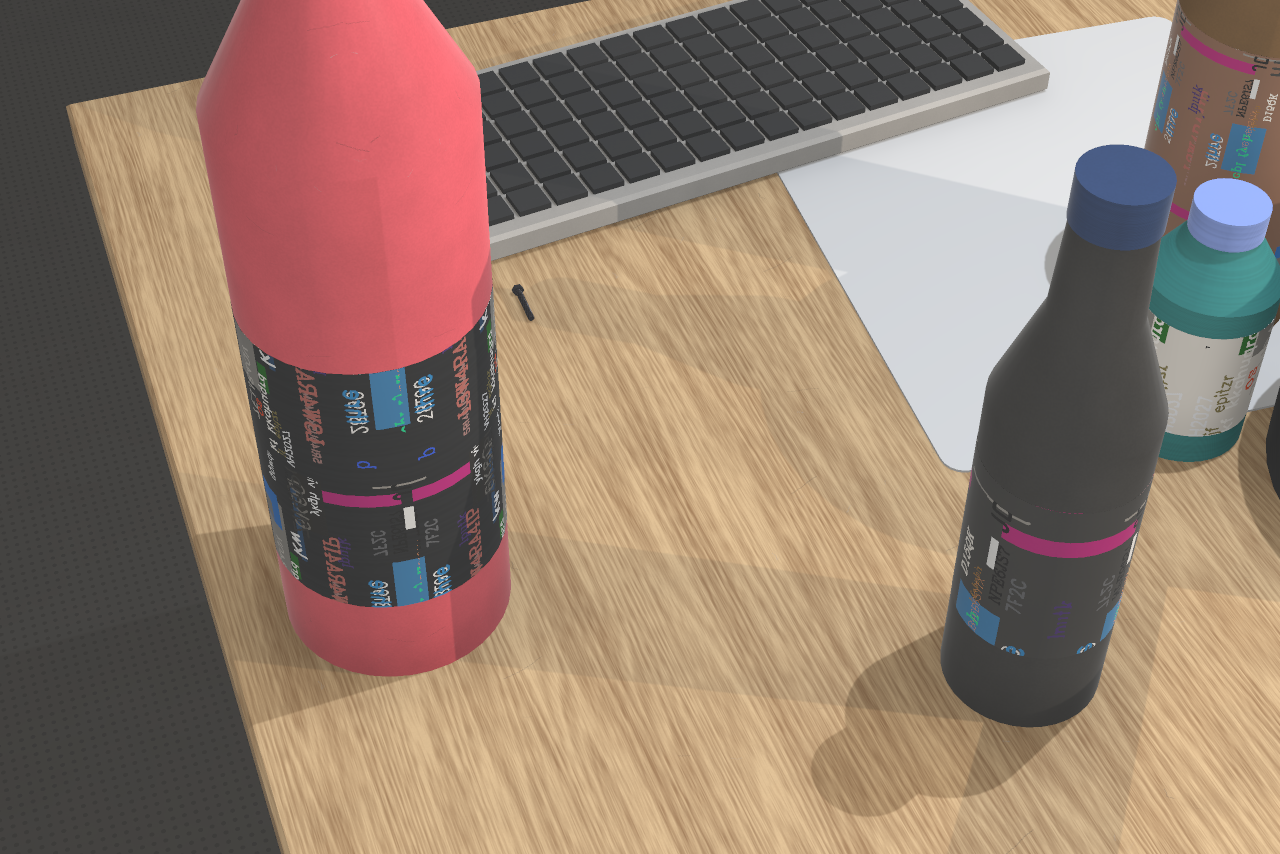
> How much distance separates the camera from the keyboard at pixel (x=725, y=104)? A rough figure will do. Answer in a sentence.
It's 99 cm away.
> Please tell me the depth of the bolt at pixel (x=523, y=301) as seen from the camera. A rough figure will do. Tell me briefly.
Roughly 90 cm.
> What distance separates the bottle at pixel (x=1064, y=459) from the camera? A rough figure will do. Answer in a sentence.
The bottle at pixel (x=1064, y=459) sits about 64 cm away.
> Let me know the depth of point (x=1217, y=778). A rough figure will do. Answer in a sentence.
I'd say 72 cm.
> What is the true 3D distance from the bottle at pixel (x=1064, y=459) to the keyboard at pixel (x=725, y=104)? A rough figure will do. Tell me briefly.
Somewhere around 40 cm.
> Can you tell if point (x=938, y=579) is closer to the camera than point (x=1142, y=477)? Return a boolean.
False
